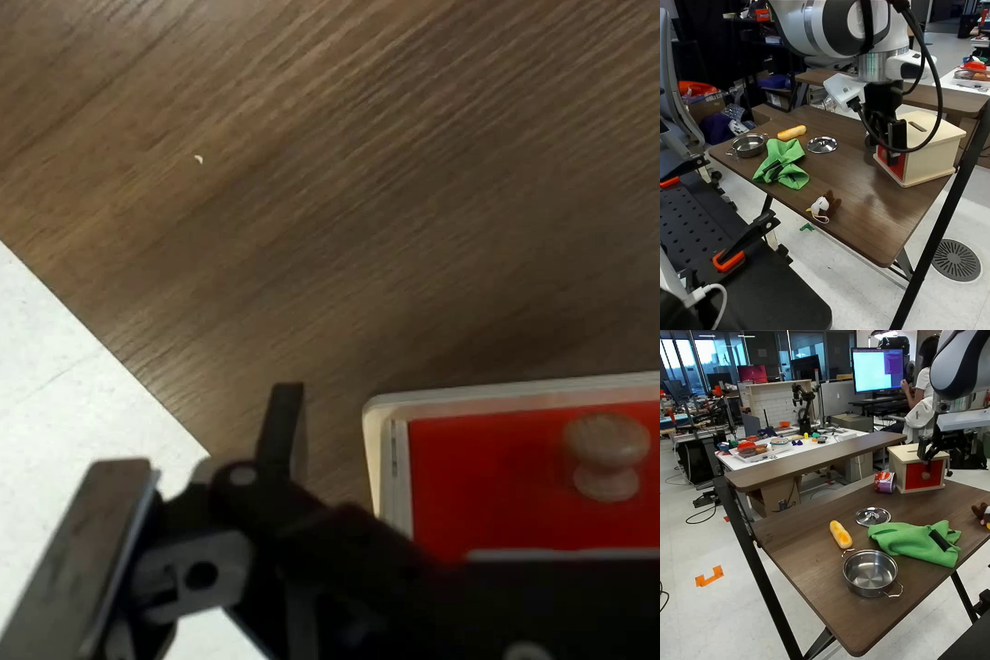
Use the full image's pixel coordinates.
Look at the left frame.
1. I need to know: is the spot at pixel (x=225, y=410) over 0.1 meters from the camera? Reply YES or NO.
YES
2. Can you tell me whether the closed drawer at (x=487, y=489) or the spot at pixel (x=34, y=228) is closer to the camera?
The closed drawer at (x=487, y=489)
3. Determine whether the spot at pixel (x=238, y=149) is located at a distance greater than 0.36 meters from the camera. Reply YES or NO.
NO
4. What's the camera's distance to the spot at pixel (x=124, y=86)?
About 0.221 meters
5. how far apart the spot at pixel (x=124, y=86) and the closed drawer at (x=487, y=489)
About 0.170 meters
